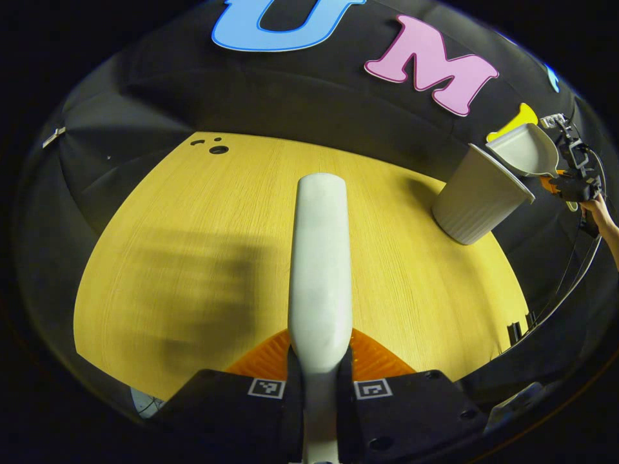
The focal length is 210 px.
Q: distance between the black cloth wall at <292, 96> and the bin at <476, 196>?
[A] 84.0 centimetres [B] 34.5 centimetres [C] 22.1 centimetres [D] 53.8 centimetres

D

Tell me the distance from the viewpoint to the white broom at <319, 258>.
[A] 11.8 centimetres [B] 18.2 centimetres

A

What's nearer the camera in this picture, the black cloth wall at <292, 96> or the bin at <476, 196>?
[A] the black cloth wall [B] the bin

B

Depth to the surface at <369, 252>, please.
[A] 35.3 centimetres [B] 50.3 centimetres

A

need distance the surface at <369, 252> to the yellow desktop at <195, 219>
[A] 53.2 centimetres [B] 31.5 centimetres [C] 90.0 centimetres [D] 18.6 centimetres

B

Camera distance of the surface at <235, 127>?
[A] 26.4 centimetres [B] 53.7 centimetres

B

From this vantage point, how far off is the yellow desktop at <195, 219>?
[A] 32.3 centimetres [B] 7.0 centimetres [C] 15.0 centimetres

A

